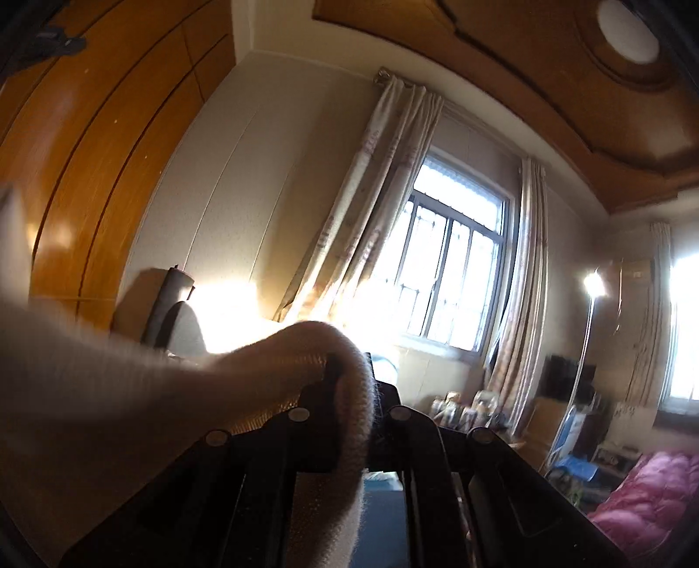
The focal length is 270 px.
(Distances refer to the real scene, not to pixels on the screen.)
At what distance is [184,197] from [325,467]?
65.53 inches

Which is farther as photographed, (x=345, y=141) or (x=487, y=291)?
(x=487, y=291)

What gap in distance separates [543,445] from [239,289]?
2.55 m

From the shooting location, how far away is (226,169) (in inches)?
53.36

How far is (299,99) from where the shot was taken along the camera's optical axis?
4.772ft

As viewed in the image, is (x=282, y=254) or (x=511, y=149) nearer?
(x=282, y=254)

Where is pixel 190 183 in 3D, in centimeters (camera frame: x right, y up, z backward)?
(-92.2, 65.2, -130.4)

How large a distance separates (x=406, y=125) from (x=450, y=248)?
91.1 centimetres

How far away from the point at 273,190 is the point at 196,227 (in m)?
0.49

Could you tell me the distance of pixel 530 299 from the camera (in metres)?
1.59

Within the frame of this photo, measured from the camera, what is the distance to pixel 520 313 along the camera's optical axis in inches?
62.60

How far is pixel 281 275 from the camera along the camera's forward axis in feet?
4.67

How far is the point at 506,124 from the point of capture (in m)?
1.50

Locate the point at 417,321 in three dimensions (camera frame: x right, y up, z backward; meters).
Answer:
(0.484, -0.195, -1.743)

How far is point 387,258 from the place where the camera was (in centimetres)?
167.8

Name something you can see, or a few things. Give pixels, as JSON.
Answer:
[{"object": "pink quilt", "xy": [647, 502]}, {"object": "cream knitted garment", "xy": [175, 393]}]

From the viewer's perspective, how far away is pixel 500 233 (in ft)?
6.19
